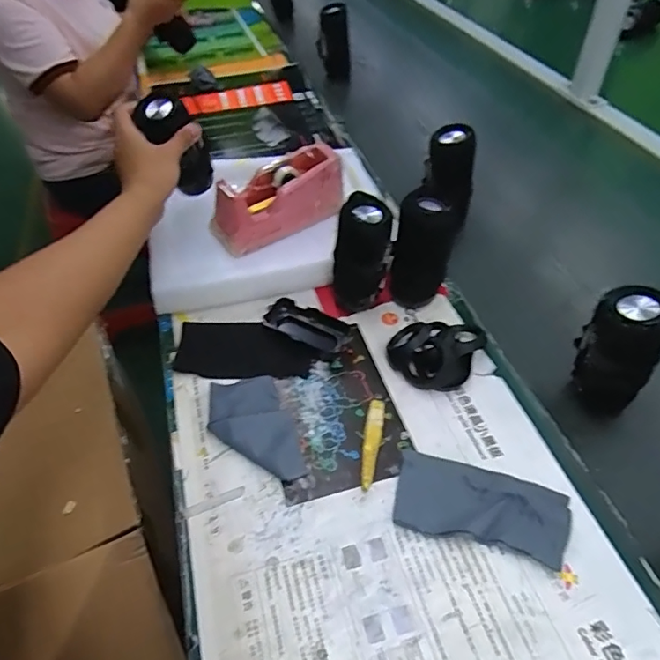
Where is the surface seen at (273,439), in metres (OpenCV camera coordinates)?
(-0.061, 0.117, 0.537)

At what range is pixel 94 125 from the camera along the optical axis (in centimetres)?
117.7

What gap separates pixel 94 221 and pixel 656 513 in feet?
2.049

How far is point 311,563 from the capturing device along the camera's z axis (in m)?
0.459

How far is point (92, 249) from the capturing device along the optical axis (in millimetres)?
493

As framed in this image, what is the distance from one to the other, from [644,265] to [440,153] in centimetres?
60.9

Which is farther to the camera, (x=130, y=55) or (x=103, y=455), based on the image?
(x=130, y=55)

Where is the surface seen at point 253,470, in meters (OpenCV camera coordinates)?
(-0.080, 0.145, 0.519)

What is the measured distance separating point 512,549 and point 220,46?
1.496 meters

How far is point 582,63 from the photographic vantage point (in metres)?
1.068

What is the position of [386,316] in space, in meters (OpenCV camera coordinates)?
(0.073, -0.018, 0.662)

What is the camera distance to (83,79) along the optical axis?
1.076m

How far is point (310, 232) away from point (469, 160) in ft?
0.831

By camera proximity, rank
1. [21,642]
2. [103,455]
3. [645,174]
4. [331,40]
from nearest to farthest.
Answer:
[21,642]
[103,455]
[645,174]
[331,40]

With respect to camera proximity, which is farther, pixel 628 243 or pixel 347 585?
pixel 628 243

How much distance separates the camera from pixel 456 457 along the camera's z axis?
20.84 inches

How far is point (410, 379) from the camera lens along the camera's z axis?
58.8cm

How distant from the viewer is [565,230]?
1204 millimetres

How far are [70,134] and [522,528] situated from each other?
126.7 centimetres

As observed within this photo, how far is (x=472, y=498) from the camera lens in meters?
0.485

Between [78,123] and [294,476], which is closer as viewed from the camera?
[294,476]

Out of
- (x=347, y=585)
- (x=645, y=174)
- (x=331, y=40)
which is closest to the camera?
(x=347, y=585)

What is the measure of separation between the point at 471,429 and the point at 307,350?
212 millimetres
